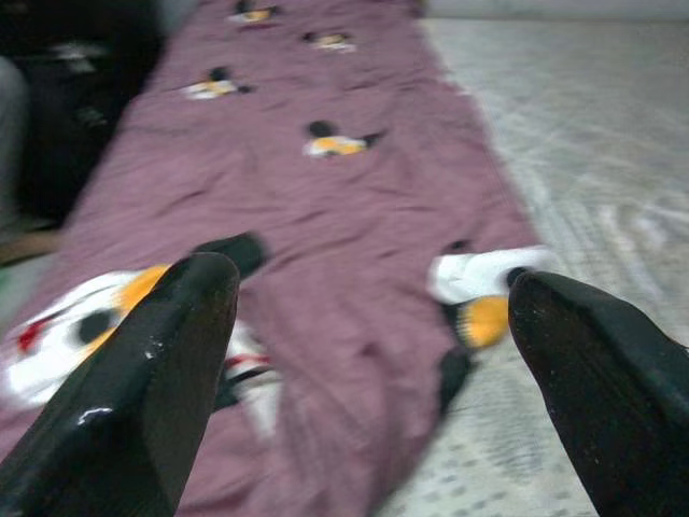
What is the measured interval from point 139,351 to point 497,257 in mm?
449

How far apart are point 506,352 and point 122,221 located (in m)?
0.50

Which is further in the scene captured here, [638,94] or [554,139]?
[638,94]

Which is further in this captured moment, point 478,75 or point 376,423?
point 478,75

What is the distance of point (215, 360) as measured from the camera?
90mm

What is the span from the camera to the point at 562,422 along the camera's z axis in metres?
0.08

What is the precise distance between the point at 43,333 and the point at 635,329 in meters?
0.51

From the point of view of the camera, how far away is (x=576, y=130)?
80.6 cm

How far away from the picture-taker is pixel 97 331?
0.44 metres

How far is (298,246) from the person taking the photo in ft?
1.73

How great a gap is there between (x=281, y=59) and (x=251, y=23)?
22.6cm

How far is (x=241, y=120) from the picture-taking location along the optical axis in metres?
0.78

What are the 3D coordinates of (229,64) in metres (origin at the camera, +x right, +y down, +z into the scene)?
(-0.247, -0.417, 0.938)

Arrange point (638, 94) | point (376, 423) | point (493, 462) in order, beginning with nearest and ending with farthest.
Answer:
1. point (376, 423)
2. point (493, 462)
3. point (638, 94)

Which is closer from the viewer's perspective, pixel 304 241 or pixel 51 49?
pixel 304 241

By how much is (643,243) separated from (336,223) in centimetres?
40.9

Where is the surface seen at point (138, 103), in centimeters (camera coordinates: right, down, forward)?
(-40.4, -30.1, 85.4)

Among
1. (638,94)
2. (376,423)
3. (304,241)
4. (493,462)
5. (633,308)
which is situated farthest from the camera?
(638,94)

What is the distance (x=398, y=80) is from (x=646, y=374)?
93.0 cm

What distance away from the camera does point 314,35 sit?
1057 mm

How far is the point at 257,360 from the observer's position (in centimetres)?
37.2

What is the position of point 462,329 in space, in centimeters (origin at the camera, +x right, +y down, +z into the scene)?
(11.5, 7.0, 42.9)

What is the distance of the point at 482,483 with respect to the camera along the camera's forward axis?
360mm
